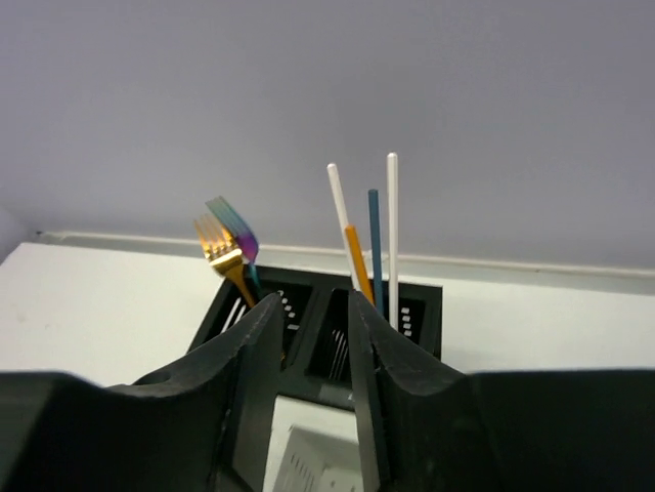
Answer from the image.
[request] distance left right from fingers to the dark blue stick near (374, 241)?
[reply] Right: 4.0 cm.
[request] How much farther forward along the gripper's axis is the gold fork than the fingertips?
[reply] Approximately 13.5 cm.
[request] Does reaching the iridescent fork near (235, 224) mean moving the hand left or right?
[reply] Left.
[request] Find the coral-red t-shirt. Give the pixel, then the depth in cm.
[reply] Not visible.
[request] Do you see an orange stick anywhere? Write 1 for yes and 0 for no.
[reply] 1
